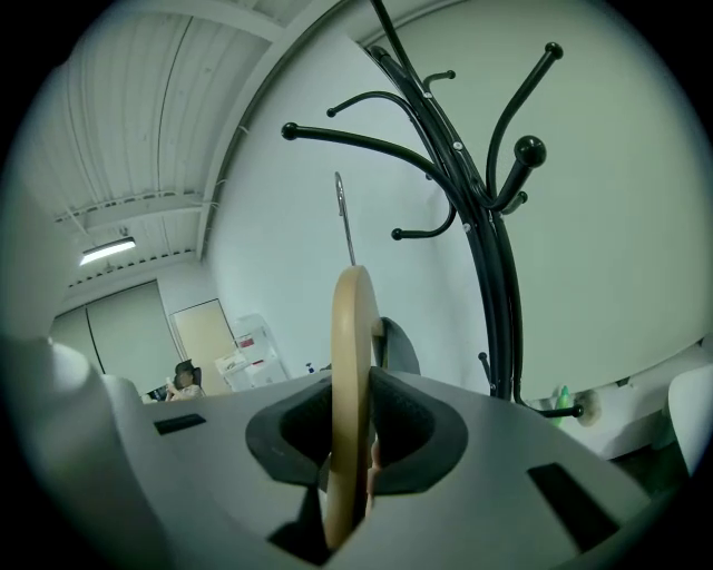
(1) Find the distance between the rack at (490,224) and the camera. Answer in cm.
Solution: ~16.3 cm
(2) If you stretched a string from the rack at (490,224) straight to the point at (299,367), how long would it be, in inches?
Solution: ~55.6 in
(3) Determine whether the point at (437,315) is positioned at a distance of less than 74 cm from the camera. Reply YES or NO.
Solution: YES
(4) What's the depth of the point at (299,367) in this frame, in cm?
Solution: ~120.2 cm
